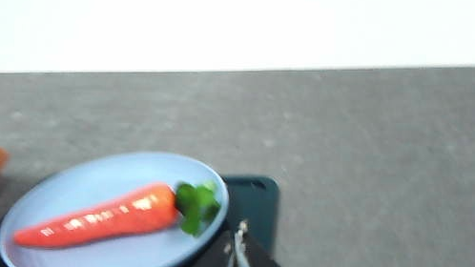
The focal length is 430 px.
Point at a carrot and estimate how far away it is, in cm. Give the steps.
Pixel: (104, 215)
Opposite edges: (48, 220), (217, 204)
Size in pixels = sqrt((217 - 48)^2 + (220 - 204)^2) = 170 px
Real size ≈ 14.7 cm
Depth = focal length * real size / size in pixels = 430 * 14.7 / 170 = 37.2 cm
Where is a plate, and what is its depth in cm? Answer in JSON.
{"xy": [104, 262], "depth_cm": 35.9}
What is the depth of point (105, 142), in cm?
56.6
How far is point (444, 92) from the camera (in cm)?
61.5
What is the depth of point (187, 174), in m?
0.44
